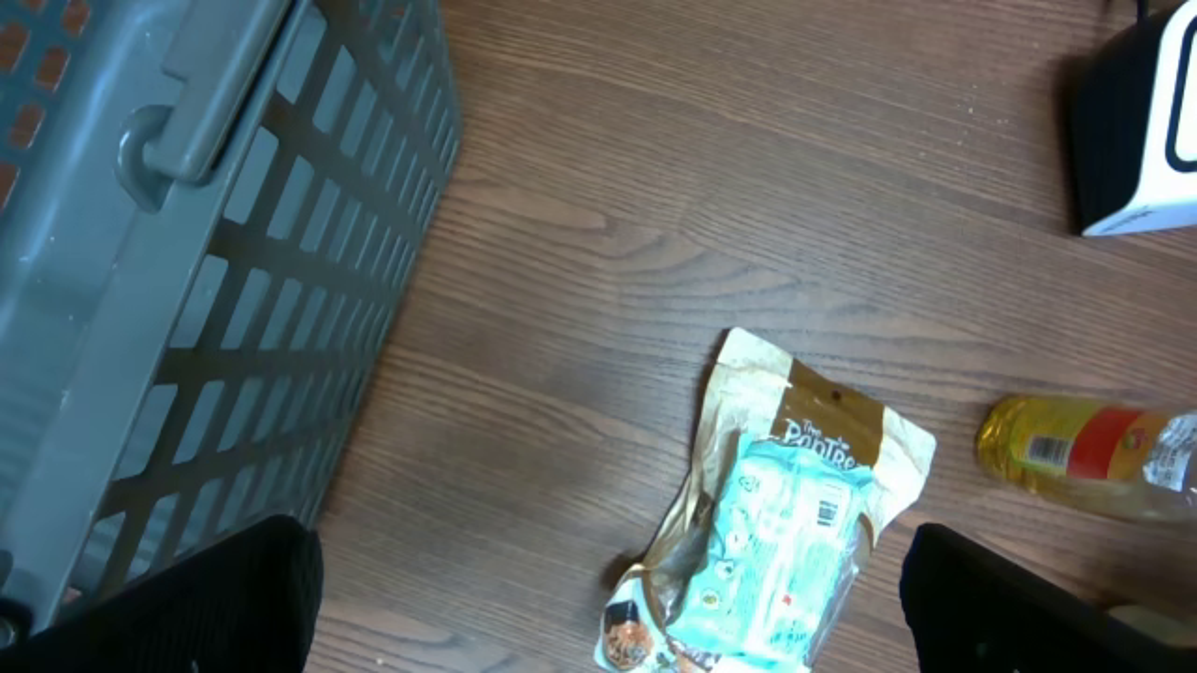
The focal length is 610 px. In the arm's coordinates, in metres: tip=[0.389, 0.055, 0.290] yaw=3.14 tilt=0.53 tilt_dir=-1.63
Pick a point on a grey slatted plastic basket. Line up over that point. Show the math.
Grey slatted plastic basket: pixel (230, 129)
Where the gripper would land: (584, 425)
Offset right in the picture ≈ -0.084 m
Offset up in the picture ≈ 0.085 m
Picture right, in the arm's axes = (cos(yaw), sin(yaw)) = (cos(3.14), sin(3.14)) = (-1.000, 0.002)
Picture up, in the arm's axes = (-sin(yaw), cos(yaw)) = (-0.002, -1.000)
Move = offset right × picture right + offset up × picture up = -0.084 × (-1.000, 0.002) + 0.085 × (-0.002, -1.000) = (0.084, -0.085) m
New position = tip + move = (0.389, 0.055) + (0.084, -0.085) = (0.473, -0.030) m
Length of the move = √(0.084² + (-0.085)²) = 0.120 m
Lined up already (within 0.02 m)? 0.120 ≥ 0.02, so no
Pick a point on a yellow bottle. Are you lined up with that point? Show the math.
Yellow bottle: pixel (1098, 455)
Where the gripper would land: (584, 425)
Offset right in the picture ≈ 0.264 m
Offset up in the picture ≈ -0.009 m
Picture right, in the arm's axes = (cos(yaw), sin(yaw)) = (cos(3.14), sin(3.14)) = (-1.000, 0.002)
Picture up, in the arm's axes = (-sin(yaw), cos(yaw)) = (-0.002, -1.000)
Move = offset right × picture right + offset up × picture up = 0.264 × (-1.000, 0.002) + (-0.009) × (-0.002, -1.000) = (-0.264, 0.010) m
New position = tip + move = (0.389, 0.055) + (-0.264, 0.010) = (0.125, 0.065) m
Length of the move = √((-0.264)² + 0.010²) = 0.264 m
Lined up (within 0.02 m)? 0.264 ≥ 0.02, so no
